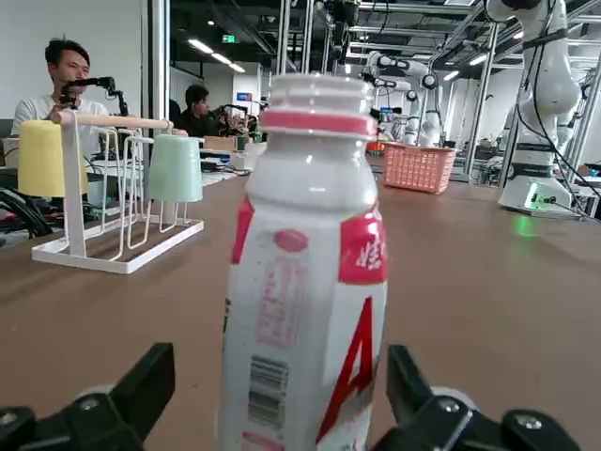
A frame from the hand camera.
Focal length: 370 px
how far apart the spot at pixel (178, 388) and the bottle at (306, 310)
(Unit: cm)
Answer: 18.5cm
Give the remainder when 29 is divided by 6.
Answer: The remainder is 5
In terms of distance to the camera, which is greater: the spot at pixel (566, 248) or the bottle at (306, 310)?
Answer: The spot at pixel (566, 248)
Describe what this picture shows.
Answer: A white and red plastic bottle stands on a brown table between two black gripper fingers, with a cup rack, a pink basket, people and robot arms in the background.
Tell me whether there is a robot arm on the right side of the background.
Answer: Yes, there is a white robot arm on the right side of the background.
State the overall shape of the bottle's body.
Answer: Roughly cylindrical
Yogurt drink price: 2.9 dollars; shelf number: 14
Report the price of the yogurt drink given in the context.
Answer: 2.9 dollars
